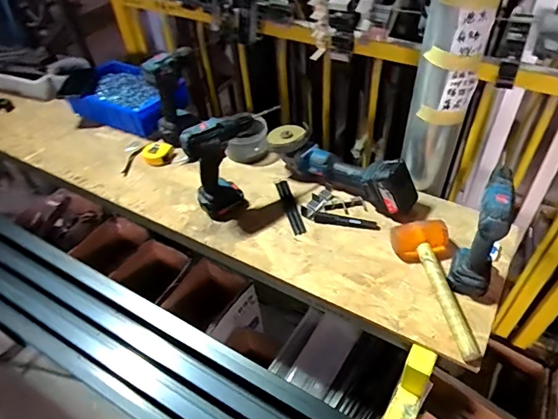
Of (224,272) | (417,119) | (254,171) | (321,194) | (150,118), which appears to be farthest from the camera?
(224,272)

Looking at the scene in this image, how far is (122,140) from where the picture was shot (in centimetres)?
126.1

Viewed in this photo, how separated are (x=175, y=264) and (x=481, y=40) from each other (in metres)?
1.176

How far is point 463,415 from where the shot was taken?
1.488 metres

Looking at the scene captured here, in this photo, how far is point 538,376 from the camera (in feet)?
4.376

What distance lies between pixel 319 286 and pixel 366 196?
23.6cm

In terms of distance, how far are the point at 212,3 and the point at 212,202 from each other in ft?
1.930

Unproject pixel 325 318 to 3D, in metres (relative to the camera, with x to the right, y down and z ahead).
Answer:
(0.130, 0.306, 1.151)

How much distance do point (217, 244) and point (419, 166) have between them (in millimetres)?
493

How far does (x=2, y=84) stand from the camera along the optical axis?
1.666m

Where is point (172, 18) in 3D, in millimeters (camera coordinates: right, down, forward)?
(-336, -604, 1377)

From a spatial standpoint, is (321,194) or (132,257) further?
(132,257)

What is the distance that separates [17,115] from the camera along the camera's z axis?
1453 mm

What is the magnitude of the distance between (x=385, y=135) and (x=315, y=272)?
0.566m

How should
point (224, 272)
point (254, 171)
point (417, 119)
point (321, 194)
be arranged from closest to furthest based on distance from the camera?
1. point (417, 119)
2. point (321, 194)
3. point (254, 171)
4. point (224, 272)

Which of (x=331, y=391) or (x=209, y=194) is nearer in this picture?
(x=209, y=194)

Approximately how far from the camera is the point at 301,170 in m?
1.022

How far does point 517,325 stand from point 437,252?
0.792 m

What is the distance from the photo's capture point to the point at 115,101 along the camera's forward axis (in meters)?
1.328

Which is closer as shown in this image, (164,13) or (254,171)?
(254,171)

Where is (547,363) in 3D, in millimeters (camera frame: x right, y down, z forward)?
(919, 526, 1352)

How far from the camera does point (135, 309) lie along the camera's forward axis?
0.767 meters

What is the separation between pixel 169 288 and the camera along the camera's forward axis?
136.4 centimetres
